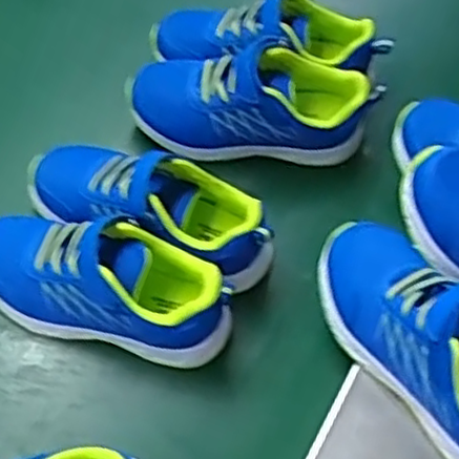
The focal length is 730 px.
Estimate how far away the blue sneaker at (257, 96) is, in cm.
63.0
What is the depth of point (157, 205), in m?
0.534
